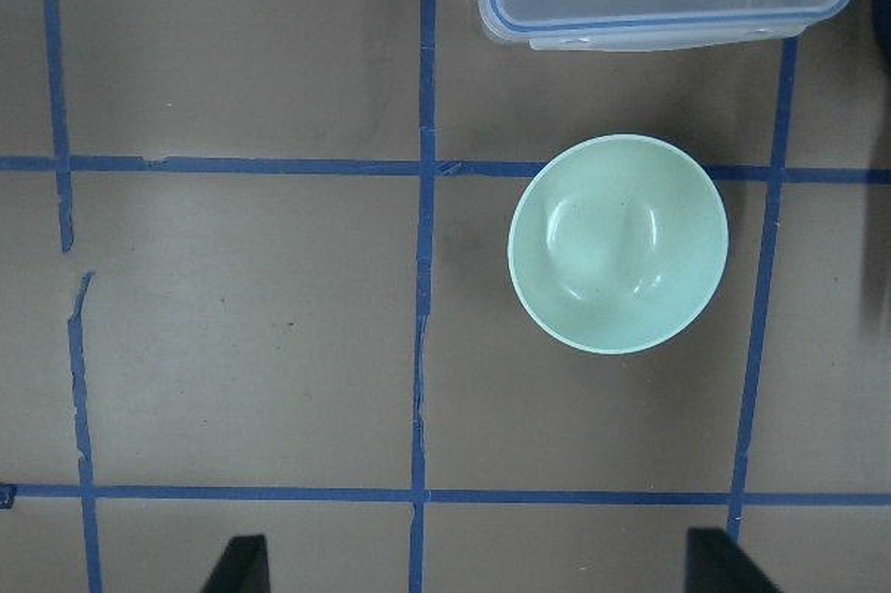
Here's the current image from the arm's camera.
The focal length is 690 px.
Along the gripper's forward direction, how far do the fingertips have left to the green bowl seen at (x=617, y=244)? (Unit: inches) Return JSON.
=> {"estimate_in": 12.6}
Would you need to slide right to line up with the green bowl? Return JSON.
=> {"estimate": true}
In the wrist cam view, is the green bowl up or down from where the gripper points, and by how much? (Unit: inches) Return JSON. Use signs: + is up.
=> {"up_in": 2.4}
